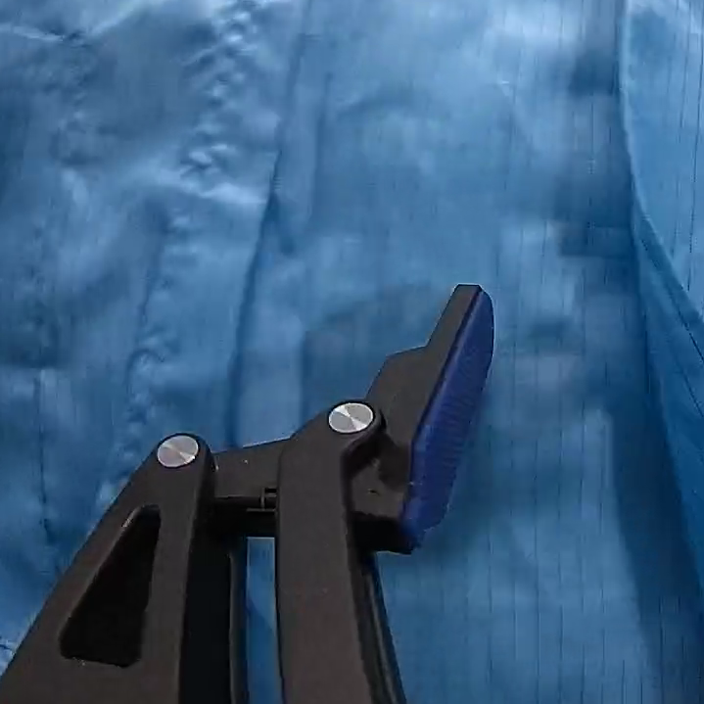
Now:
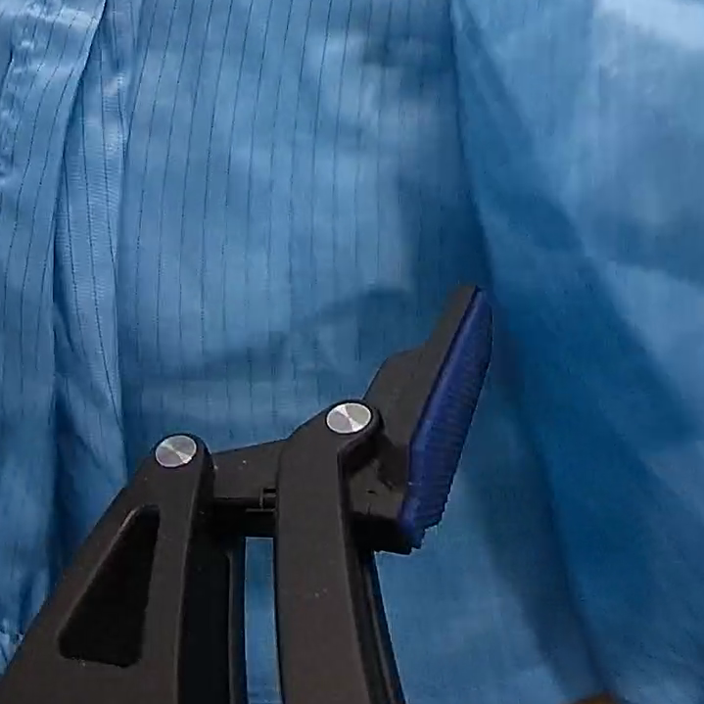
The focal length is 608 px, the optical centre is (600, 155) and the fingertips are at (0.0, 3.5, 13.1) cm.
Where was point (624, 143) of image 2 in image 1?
out of view
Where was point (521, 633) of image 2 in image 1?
out of view
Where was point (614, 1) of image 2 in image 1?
out of view
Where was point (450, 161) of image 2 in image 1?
[641, 355]
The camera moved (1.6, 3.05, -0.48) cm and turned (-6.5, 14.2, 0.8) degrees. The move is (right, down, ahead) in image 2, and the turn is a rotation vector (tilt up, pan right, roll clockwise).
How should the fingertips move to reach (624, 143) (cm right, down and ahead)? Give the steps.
Same point in image 1: out of view, so can't triangulate
Depth by eye ≈ 15.5 cm
Right of the camera = (x - centre x) · depth / focal length = (624 - 600) · 15.5 / 608 = 0.6 cm
Down from the camera = (y - centre y) · depth / focal length = (143 - 155) · 15.5 / 608 = -0.3 cm
Offset = (right, down, depth) - fingertips = (0.6, -0.3, 15.5) - (0.0, 3.5, 13.1) = (0.6, -3.8, 2.4) cm
Between the fingers? no
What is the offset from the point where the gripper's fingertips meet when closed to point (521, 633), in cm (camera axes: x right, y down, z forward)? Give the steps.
Same point in image 1: out of view, so can't triangulate
Depth by eye ≈ 11.7 cm
Right of the camera ≈ -2.0 cm
Down from the camera ≈ 12.1 cm
Offset = (right, down, depth) - fingertips = (-2.0, 12.1, 11.7) - (0.0, 3.5, 13.1) = (-2.0, 8.6, -1.4) cm
Between the fingers? no
